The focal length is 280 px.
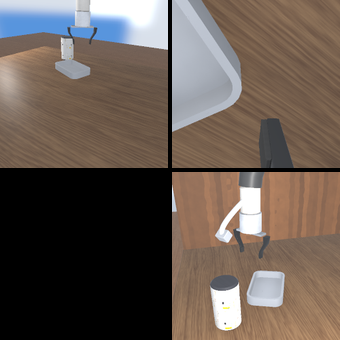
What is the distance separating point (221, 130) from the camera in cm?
26.1

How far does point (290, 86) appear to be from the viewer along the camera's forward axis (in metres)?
0.24

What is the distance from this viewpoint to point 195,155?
0.921ft

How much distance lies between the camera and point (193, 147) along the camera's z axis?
0.897 ft

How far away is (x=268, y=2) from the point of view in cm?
19.2
